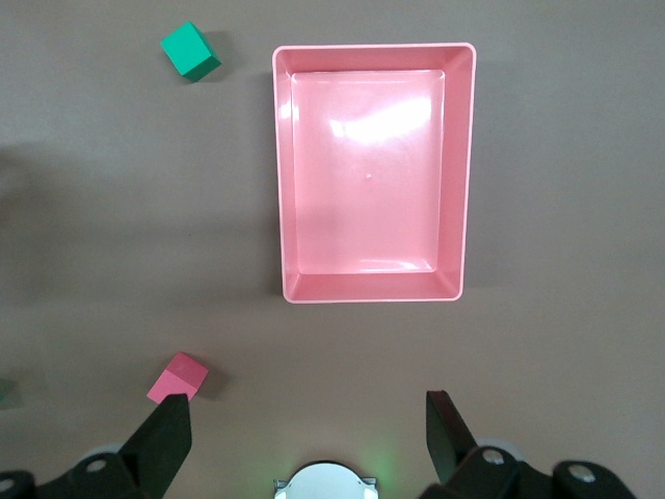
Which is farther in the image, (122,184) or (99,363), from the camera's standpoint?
(99,363)

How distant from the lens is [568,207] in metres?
0.610

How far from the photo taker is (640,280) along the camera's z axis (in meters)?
0.637

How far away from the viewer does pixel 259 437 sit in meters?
0.710

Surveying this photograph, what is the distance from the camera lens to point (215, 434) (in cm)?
70.9

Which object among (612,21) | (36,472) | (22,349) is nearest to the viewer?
(612,21)

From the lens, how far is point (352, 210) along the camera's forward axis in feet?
2.011

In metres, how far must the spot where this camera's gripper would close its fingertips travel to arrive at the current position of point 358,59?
0.471

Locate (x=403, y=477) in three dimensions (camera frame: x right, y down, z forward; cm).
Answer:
(12.6, 41.4, 73.0)

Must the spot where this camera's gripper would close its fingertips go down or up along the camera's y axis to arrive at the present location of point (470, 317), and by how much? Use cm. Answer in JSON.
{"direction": "down", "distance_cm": 4.8}

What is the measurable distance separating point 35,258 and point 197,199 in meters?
0.283

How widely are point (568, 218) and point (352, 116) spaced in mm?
365

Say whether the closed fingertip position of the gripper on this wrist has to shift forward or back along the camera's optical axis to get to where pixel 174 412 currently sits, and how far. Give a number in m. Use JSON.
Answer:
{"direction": "back", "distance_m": 0.028}

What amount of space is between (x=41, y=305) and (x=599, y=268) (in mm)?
903

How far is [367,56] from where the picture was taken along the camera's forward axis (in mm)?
509

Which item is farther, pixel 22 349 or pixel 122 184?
pixel 22 349

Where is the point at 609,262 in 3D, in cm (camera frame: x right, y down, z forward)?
(43.4, 1.8, 63.0)

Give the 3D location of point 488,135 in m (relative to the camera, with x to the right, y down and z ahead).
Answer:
(0.226, -0.169, 0.586)

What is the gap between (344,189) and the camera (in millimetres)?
606

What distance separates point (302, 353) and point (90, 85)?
1.691ft

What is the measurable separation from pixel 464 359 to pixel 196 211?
0.496 m

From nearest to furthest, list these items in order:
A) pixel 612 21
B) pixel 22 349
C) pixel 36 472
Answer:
1. pixel 612 21
2. pixel 22 349
3. pixel 36 472

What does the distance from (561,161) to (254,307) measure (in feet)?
1.713

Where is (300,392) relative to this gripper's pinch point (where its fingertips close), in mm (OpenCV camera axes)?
(-47, 183, 525)

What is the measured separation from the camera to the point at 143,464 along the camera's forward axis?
0.115 m

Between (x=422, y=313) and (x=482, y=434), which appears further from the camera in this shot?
(x=482, y=434)

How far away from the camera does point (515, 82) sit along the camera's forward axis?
56.8cm
